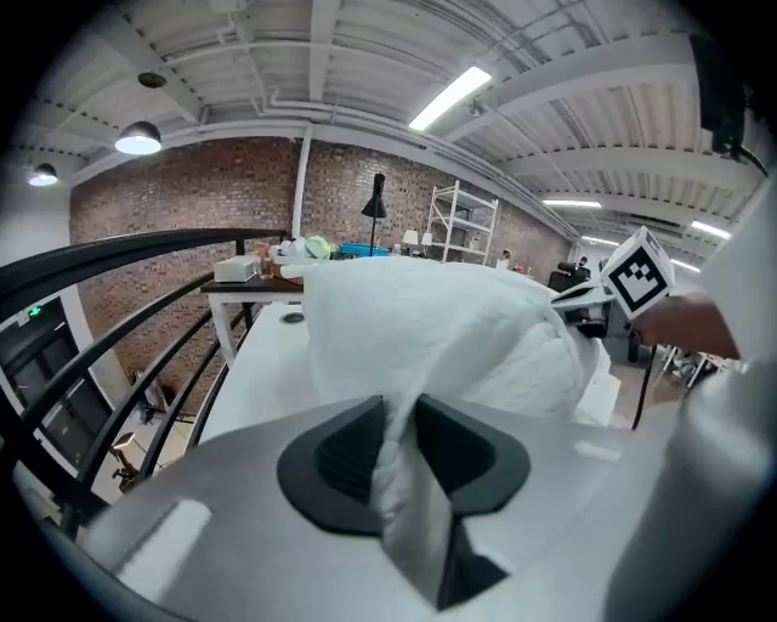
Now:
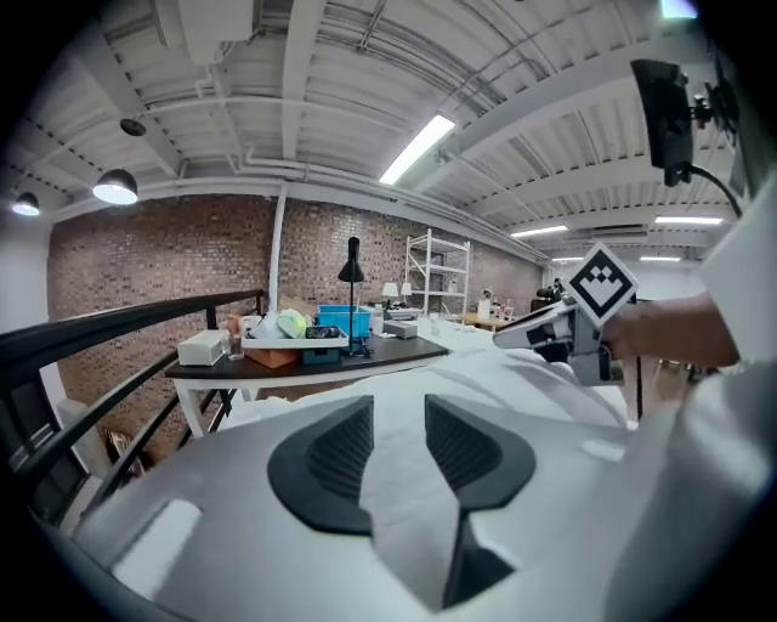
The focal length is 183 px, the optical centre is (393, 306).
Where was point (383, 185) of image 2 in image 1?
[412, 130]
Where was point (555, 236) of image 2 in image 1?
[588, 212]
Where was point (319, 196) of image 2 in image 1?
[346, 138]
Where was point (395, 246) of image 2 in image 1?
[420, 194]
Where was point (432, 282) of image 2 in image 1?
[454, 236]
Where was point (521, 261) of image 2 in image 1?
[550, 232]
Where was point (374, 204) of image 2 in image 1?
[402, 150]
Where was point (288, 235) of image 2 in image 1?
[312, 176]
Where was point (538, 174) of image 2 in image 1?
[579, 143]
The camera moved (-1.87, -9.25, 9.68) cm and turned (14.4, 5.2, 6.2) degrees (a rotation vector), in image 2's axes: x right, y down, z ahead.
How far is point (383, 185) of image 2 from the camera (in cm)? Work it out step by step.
In image 1: (412, 130)
Lens distortion: too large to triangulate
Estimated depth ≈ 242.5 cm
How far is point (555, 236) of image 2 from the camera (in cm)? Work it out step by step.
In image 1: (588, 212)
Lens distortion: too large to triangulate
Estimated depth ≈ 388.8 cm
